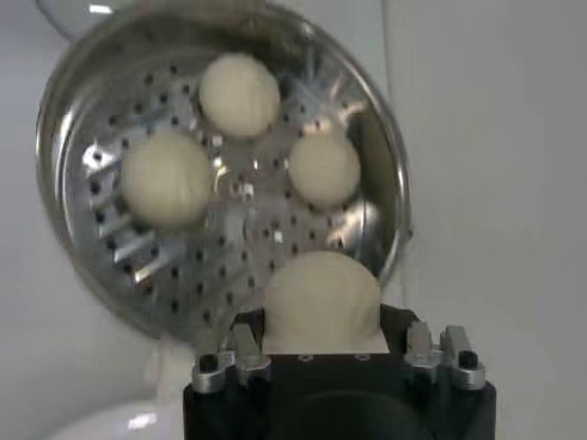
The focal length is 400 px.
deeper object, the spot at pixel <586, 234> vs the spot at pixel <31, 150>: The spot at pixel <31, 150>
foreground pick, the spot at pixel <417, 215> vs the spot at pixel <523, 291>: The spot at pixel <523, 291>
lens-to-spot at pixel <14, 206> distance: 17.0 inches
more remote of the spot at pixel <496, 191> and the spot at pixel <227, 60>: The spot at pixel <496, 191>
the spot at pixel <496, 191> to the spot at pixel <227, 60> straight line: 13.7 inches
